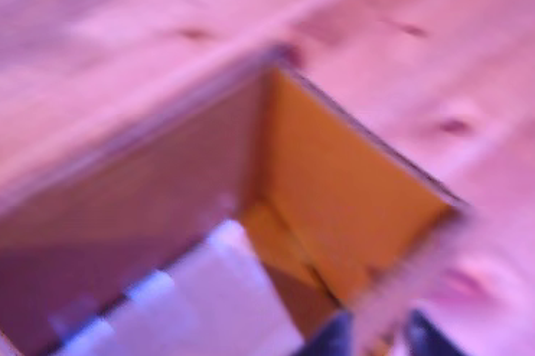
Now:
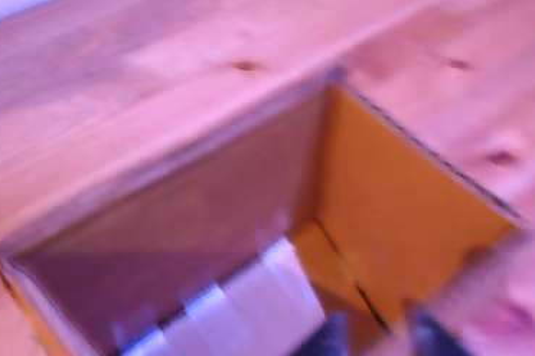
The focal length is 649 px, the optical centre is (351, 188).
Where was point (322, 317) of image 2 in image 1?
[272, 292]
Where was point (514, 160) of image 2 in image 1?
[467, 129]
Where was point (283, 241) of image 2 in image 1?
[229, 223]
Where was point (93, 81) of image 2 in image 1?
[33, 51]
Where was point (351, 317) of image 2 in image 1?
[301, 292]
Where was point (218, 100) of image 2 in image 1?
[166, 69]
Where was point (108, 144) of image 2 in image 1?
[51, 118]
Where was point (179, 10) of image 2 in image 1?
out of view
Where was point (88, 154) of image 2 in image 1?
[30, 129]
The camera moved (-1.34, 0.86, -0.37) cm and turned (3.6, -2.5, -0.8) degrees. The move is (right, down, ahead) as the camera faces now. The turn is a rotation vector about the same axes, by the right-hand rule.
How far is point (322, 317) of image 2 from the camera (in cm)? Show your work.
Match in image 1: (272, 292)
Lens distortion: small
Corrected for the turn = (272, 292) rotated by (-3.6, 2.5, 0.8) degrees = (298, 333)
Parallax in x = 298 - 322 = -24 px
Pixels from centre = 298 - 351 = -53 px
Depth = (focal length * move right - pixels from centre * move ahead) / parallax = (649 * (-1.34) - (-53) * (-0.37)) / (-24) = (-869.66 - 19.61) / (-24) = -889.27 / (-24) = 37.1 cm
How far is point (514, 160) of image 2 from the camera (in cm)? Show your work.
Match in image 1: (467, 129)
Lens distortion: small
Corrected for the turn = (467, 129) rotated by (-3.6, 2.5, 0.8) degrees = (497, 171)
Parallax in x = 497 - 514 = -17 px
Pixels from centre = 497 - 351 = 146 px
Depth = (focal length * move right - pixels from centre * move ahead) / parallax = (649 * (-1.34) - 146 * (-0.37)) / (-17) = (-869.66 - (-54.02)) / (-17) = -815.64 / (-17) = 48.0 cm
